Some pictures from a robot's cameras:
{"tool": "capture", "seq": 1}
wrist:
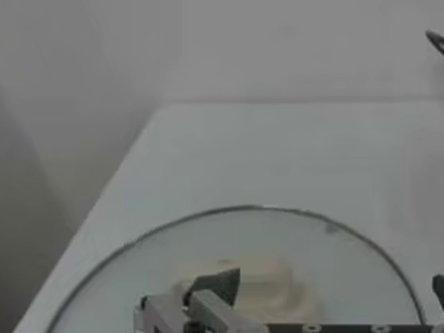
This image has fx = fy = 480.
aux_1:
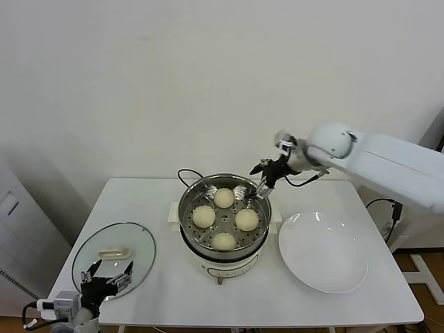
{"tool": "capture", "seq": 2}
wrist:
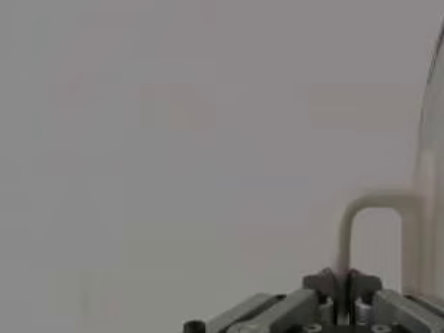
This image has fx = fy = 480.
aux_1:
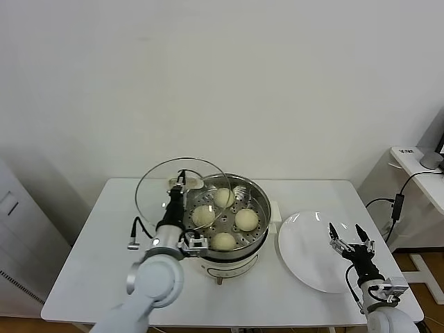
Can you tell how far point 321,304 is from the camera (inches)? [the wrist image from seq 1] Roughly 14.4 inches from the viewpoint.
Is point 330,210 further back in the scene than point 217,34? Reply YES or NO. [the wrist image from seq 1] NO.
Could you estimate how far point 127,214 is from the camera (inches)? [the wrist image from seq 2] 20.4 inches.
